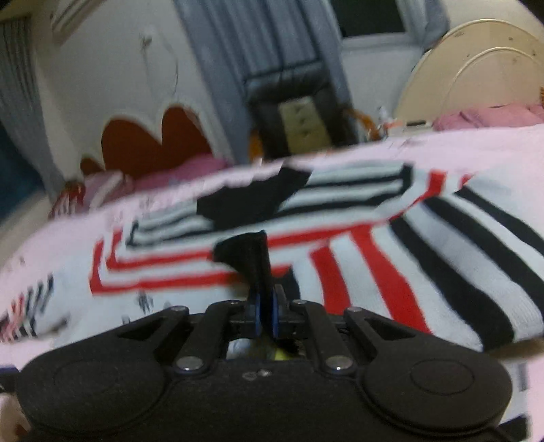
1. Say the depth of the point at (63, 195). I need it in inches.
56.3
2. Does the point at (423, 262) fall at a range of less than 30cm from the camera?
Yep
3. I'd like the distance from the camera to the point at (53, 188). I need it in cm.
158.9
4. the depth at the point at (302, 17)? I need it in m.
0.978
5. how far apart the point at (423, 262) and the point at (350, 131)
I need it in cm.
123.9
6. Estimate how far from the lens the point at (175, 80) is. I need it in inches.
54.2
